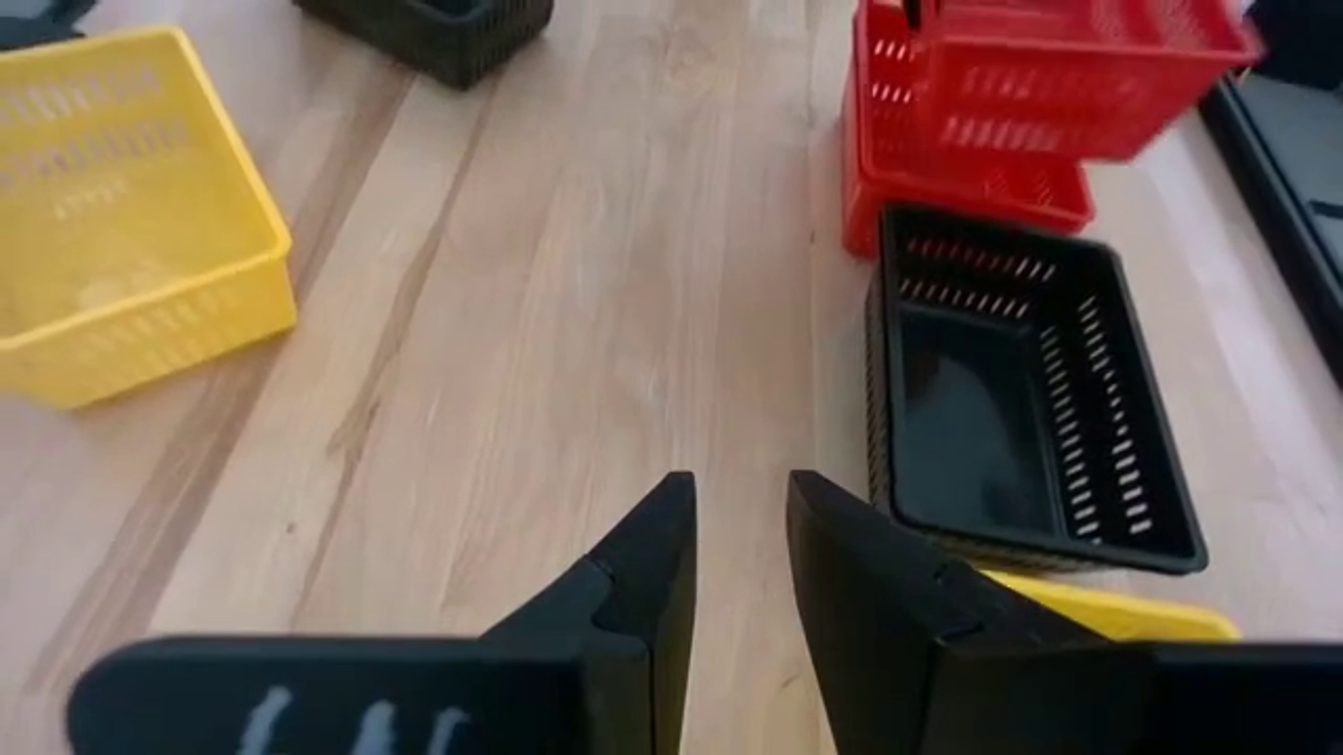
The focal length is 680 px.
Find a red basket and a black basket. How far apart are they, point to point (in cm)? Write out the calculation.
Red basket: pixel (1060, 76), depth ≈ 26.1 cm
Black basket: pixel (1022, 462), depth ≈ 30.5 cm
Offset across the image ≈ 15.5 cm
Depth offset = 30.5 − 26.1 = 4.4 cm
Distance = √(offset across the image² + depth offset²) = √(15.5² + 4.4²) = 16.1 cm
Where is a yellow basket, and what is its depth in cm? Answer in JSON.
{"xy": [141, 223], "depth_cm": 30.4}
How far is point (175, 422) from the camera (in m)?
0.26
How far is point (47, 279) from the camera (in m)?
0.28
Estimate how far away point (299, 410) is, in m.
0.27
